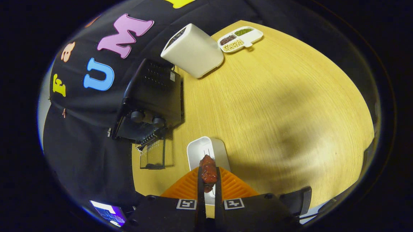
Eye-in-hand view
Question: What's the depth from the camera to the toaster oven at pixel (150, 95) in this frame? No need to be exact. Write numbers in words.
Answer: two hundred eighty-four millimetres

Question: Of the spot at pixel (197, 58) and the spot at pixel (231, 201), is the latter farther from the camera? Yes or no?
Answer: no

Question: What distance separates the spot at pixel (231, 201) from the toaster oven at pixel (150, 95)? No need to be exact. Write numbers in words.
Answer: three hundred nine millimetres

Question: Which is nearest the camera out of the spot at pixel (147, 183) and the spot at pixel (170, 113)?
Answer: the spot at pixel (170, 113)

